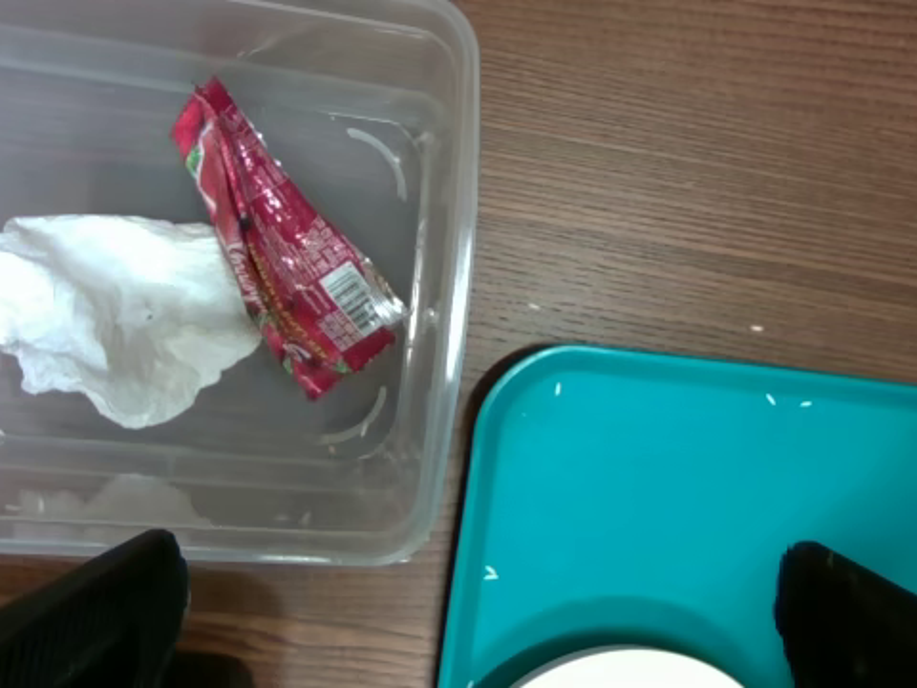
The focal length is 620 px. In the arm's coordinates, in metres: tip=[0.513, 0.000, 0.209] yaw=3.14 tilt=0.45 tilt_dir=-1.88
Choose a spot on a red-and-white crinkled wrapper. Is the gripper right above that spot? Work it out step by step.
Red-and-white crinkled wrapper: pixel (325, 308)
Where the gripper would land: (431, 439)
Error right in the picture ~ -0.043 m
Error up in the picture ~ 0.045 m
Picture right, in the arm's axes = (cos(yaw), sin(yaw)) = (cos(3.14), sin(3.14)) = (-1.000, 0.002)
Picture up, in the arm's axes = (-sin(yaw), cos(yaw)) = (-0.002, -1.000)
Move = error right * picture right + error up * picture up = -0.043 * (-1.000, 0.002) + 0.045 * (-0.002, -1.000) = (0.043, -0.045) m
Target = tip + move = (0.513, 0.000) + (0.043, -0.045) = (0.556, -0.045) m
Length of the move = sqrt(0.043**2 + (-0.045)**2) = 0.062 m
Lined up (within 0.02 m)? 0.062 >= 0.02, so no
